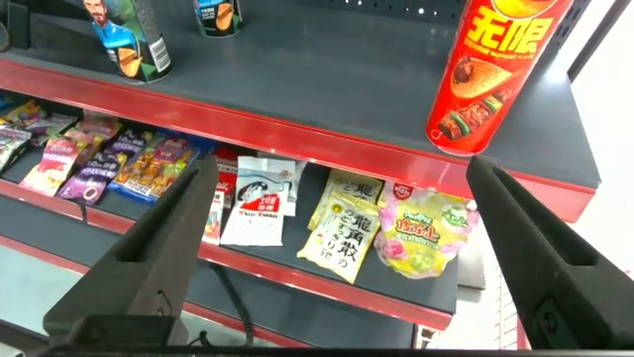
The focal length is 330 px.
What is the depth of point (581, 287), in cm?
7.0
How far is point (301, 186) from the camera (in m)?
0.82
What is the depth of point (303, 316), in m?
1.01
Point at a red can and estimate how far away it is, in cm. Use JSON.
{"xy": [507, 28], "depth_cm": 22.9}
